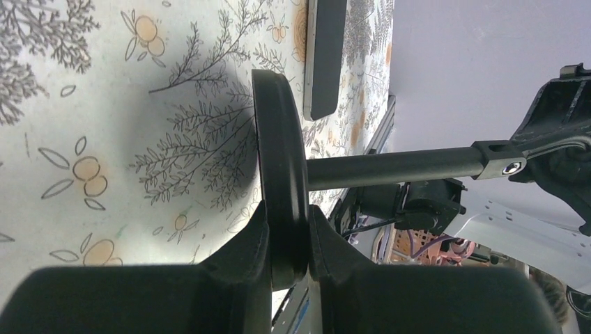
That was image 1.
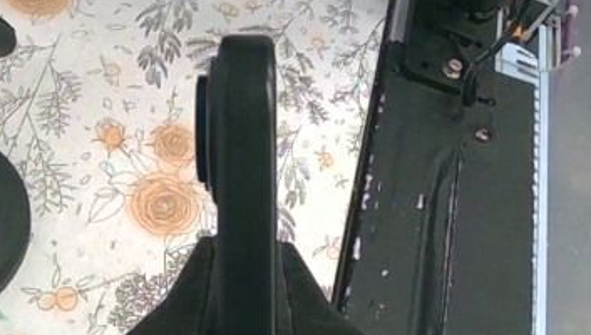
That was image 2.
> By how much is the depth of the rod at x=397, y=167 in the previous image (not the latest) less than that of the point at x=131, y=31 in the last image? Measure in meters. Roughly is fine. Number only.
0.30
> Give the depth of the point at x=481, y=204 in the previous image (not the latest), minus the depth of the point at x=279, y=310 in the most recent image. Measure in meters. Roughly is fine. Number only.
0.32
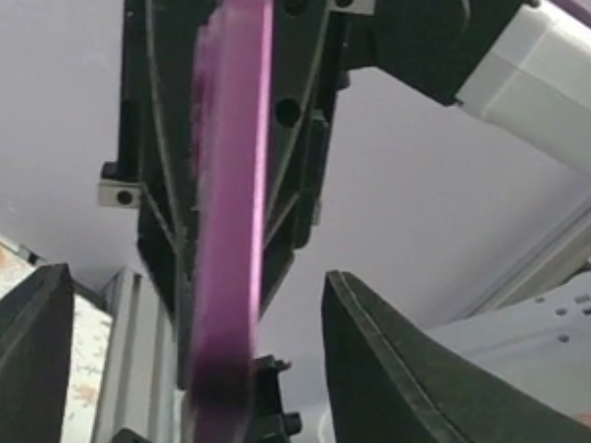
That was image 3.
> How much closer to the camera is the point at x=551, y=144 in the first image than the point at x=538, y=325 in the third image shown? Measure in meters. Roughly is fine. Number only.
0.26
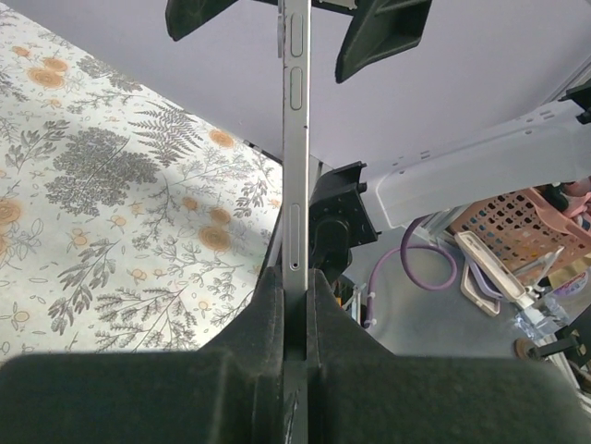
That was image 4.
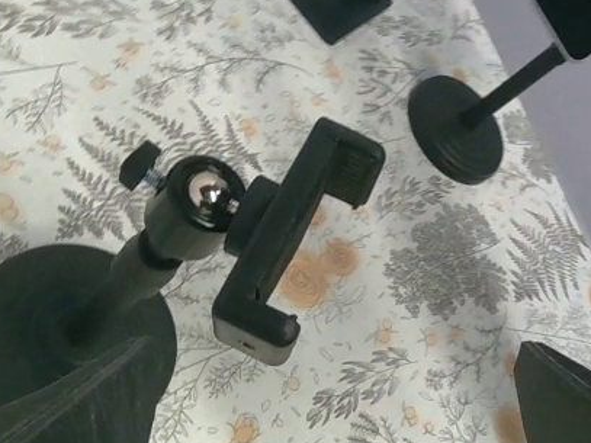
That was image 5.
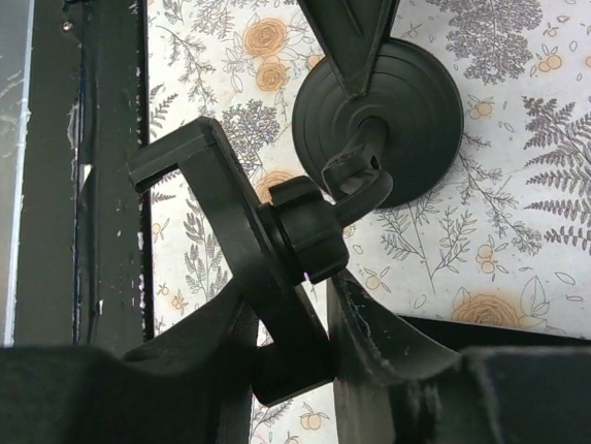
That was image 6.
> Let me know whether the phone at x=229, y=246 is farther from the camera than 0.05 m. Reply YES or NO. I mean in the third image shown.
YES.
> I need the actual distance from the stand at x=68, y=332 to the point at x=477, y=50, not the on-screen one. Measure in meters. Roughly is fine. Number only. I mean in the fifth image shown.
0.53
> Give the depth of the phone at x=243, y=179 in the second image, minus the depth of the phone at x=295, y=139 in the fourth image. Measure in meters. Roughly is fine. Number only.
-0.02
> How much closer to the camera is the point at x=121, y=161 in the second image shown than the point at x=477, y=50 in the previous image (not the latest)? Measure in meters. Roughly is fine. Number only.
0.27
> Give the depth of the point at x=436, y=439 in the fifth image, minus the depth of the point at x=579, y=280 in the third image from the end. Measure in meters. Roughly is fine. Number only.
-0.17
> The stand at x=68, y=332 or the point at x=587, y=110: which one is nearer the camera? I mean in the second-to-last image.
stand at x=68, y=332
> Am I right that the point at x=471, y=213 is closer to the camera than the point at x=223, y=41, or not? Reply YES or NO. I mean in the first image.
NO.
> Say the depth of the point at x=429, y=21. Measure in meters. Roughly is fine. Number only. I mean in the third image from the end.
0.59
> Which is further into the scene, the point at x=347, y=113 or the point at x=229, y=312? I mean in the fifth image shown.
point at x=347, y=113
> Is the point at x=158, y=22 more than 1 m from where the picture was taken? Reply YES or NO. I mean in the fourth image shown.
NO.
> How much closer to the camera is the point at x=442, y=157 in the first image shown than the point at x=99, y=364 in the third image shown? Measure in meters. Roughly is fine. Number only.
0.48
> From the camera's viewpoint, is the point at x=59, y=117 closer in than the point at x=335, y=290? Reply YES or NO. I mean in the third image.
NO.
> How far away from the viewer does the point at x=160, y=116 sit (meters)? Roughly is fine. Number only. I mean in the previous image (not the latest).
0.45
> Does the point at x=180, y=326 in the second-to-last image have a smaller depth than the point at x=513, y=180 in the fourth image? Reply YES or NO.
NO.
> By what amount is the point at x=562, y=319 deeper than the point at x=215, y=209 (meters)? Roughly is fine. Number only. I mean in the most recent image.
0.16
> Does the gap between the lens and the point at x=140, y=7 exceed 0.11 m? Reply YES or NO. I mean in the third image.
YES.
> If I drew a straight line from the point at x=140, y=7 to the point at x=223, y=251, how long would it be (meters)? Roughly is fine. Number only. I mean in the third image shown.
0.17
